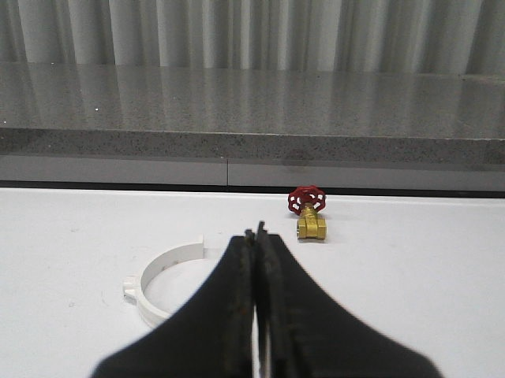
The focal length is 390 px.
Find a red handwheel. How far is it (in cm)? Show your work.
Location: (304, 194)
Edges: (288, 202), (325, 197)
Apparent span = sqrt((325 - 288)^2 + (202 - 197)^2) = 37 px
True span: about 5.0 cm
Distance from the camera = focal length * true span / apparent span = 390 * 5.0 / 37 = 52.7 cm
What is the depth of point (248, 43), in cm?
107.3
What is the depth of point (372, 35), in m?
1.07
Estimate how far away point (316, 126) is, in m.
0.61
